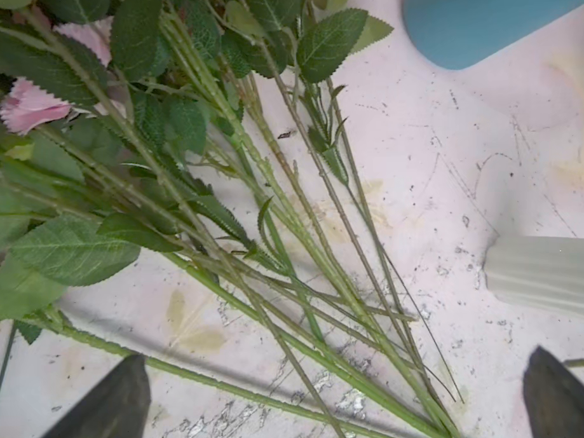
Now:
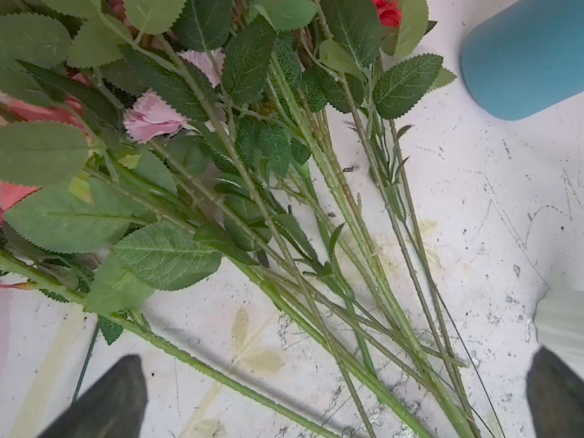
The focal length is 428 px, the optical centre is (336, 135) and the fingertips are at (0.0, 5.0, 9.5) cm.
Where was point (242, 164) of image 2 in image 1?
[147, 147]
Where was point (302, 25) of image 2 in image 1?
out of view
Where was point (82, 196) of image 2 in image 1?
out of view
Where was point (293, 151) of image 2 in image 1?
[217, 123]
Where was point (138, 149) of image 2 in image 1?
[28, 138]
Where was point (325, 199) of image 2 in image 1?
[257, 171]
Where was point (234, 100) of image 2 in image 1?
[127, 76]
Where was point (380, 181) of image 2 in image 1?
[318, 145]
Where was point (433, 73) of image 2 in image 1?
[357, 30]
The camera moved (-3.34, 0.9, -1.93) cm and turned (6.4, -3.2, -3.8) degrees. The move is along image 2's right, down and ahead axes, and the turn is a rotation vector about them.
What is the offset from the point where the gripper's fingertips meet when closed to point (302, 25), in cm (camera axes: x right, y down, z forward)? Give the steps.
Match in image 1: out of view, so can't triangulate
Estimated depth ≈ 25.2 cm
Right of the camera ≈ -2.0 cm
Down from the camera ≈ -6.1 cm
Offset = (right, down, depth) - fingertips = (-2.0, -6.1, 25.2) - (0.0, 5.0, 9.5) = (-2.0, -11.1, 15.7) cm
If I closed now, would that point be between the fingertips? no
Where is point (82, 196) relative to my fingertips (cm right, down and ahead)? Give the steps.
Match in image 1: out of view, so can't triangulate
Estimated depth ≈ 22.4 cm
Right of the camera ≈ -13.3 cm
Down from the camera ≈ 3.0 cm
Offset = (right, down, depth) - fingertips = (-13.3, 3.0, 22.4) - (0.0, 5.0, 9.5) = (-13.3, -2.0, 12.9) cm
If I closed now, would that point be between the fingertips? no
